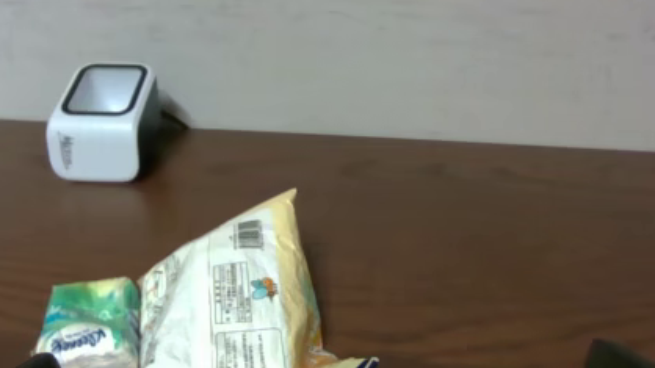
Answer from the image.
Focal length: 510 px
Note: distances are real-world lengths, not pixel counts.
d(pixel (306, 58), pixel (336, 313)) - 0.323 meters
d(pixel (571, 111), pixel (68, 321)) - 0.544 meters
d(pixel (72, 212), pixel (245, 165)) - 0.174 meters
